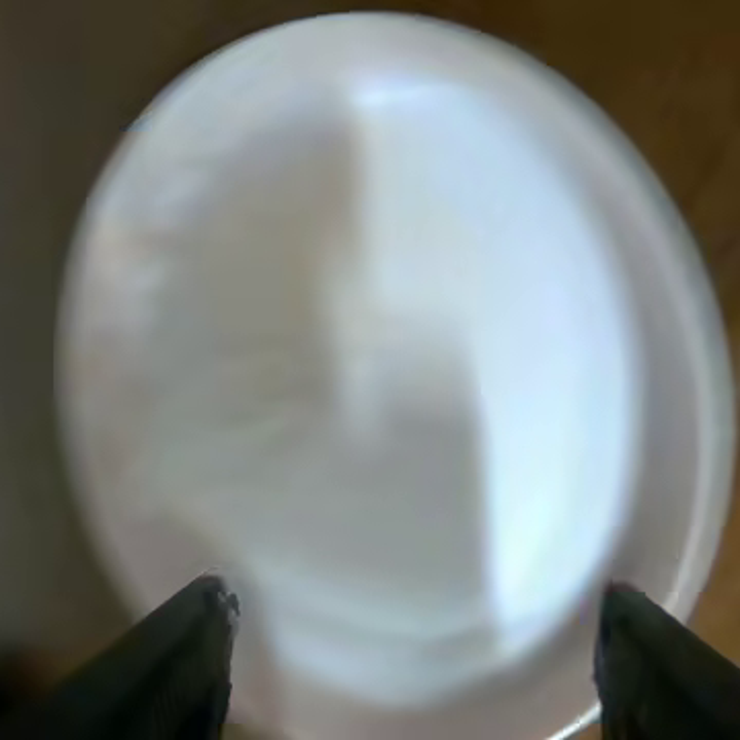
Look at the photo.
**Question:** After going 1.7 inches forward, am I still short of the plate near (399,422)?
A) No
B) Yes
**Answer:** B

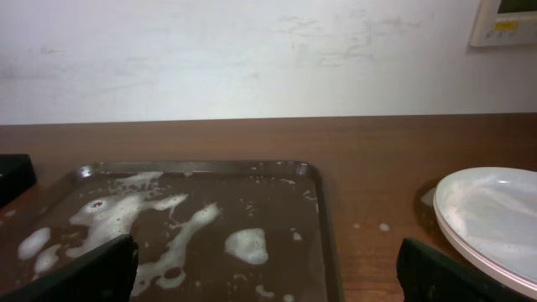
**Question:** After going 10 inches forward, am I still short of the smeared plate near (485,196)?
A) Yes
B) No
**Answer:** B

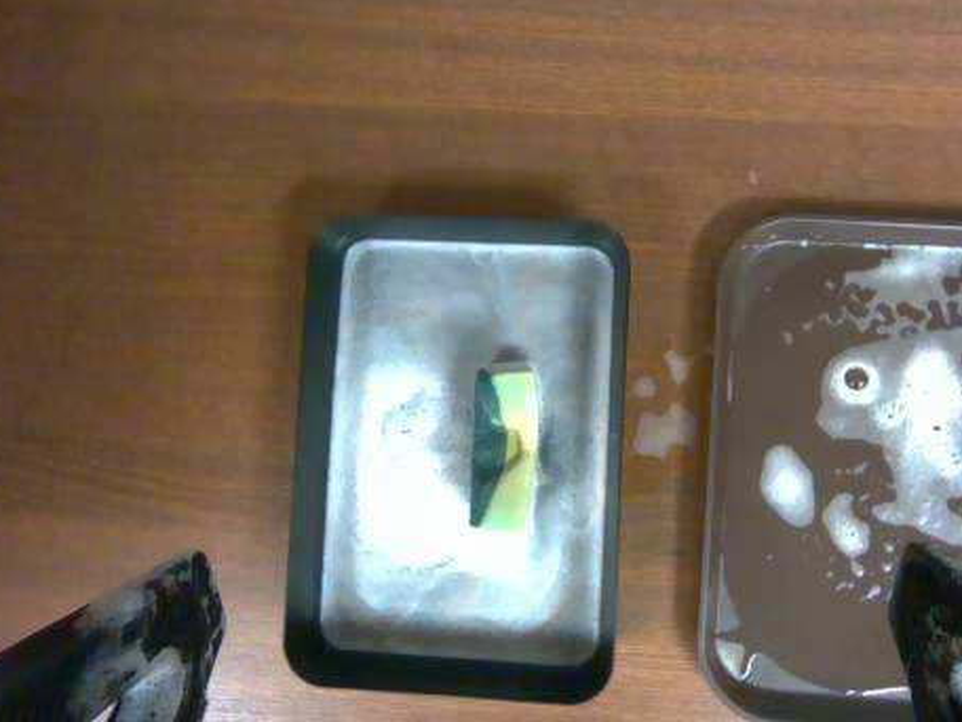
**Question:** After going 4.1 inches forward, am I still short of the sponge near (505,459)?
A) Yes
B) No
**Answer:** A

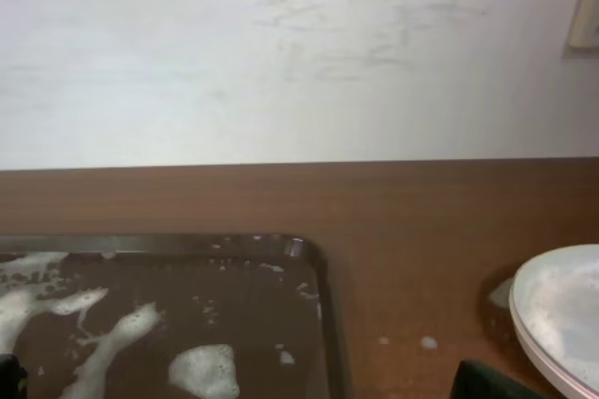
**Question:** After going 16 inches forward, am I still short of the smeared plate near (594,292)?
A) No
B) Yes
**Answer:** A

